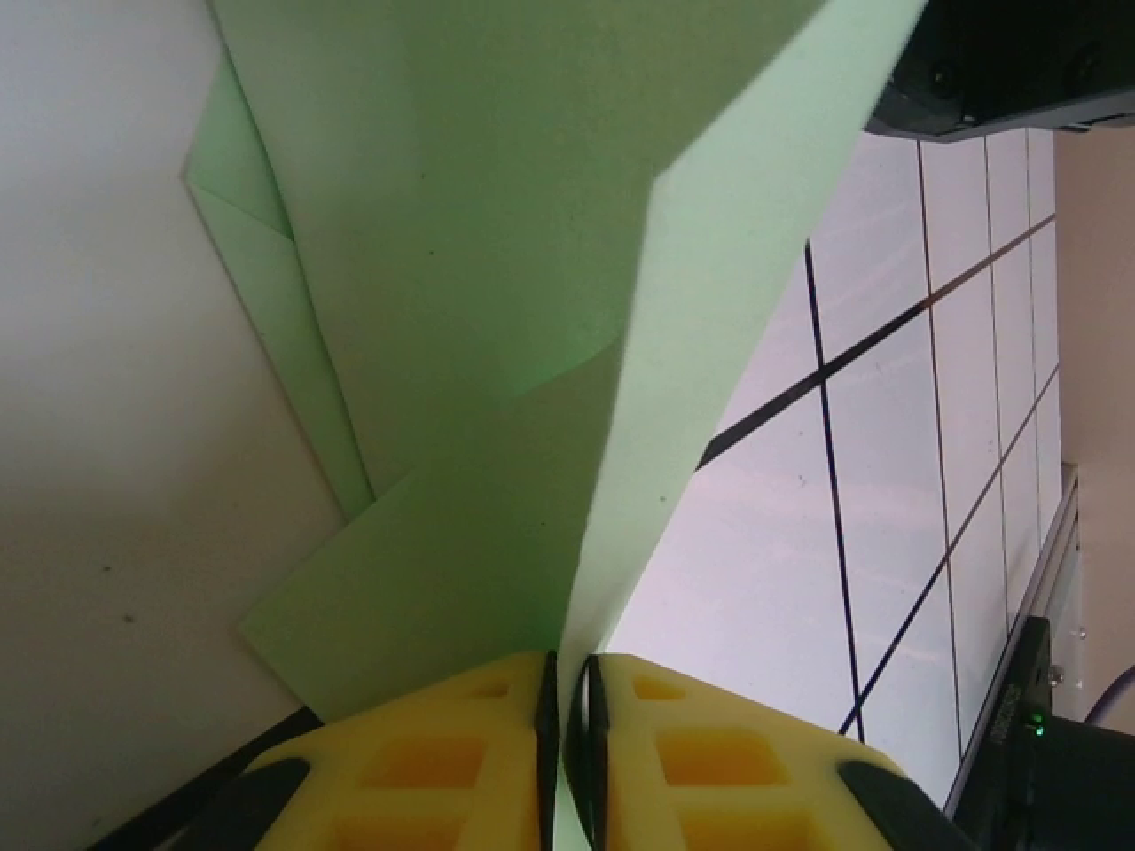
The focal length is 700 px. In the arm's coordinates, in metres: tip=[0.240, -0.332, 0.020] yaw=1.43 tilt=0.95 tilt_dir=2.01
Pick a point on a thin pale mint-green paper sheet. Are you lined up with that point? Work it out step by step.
Thin pale mint-green paper sheet: at (231, 178)
Spot straight below the gripper: (574, 685)
Error right in the image ≈ -0.041 m
Error up in the image ≈ 0.060 m
Image right, in the arm's axes = (cos(yaw), sin(yaw)) = (cos(1.43), sin(1.43)) = (0.140, 0.990)
Image up, in the arm's axes = (-sin(yaw), cos(yaw)) = (-0.990, 0.140)
Move = error right * image right + error up * image up = -0.041 * (0.140, 0.990) + 0.060 * (-0.990, 0.140) = (-0.065, -0.032) m
New position = tip + move = (0.240, -0.332) + (-0.065, -0.032) = (0.175, -0.364) m
Length of the move = sqrt((-0.065)^2 + (-0.032)^2) = 0.072 m
Lined up (within 0.02 m)? 0.072 >= 0.02, so no
